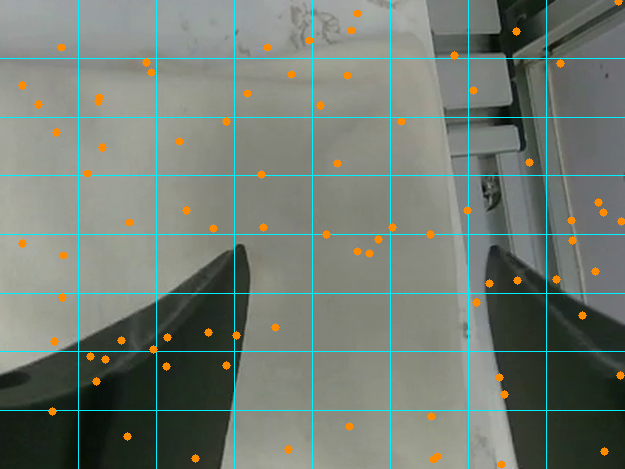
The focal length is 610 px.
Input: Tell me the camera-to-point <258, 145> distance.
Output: roughly 7.1 inches
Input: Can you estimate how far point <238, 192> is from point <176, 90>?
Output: roughly 1.3 inches
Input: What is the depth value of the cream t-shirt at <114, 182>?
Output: roughly 6.7 inches
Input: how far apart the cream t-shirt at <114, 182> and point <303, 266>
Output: roughly 2.3 inches
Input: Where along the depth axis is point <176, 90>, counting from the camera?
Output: roughly 6.9 inches
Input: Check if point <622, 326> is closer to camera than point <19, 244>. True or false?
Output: true
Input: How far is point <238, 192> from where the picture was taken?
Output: roughly 7.0 inches
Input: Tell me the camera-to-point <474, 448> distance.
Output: roughly 7.9 inches
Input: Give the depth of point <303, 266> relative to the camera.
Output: roughly 7.2 inches
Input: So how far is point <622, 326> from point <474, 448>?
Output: roughly 4.8 inches
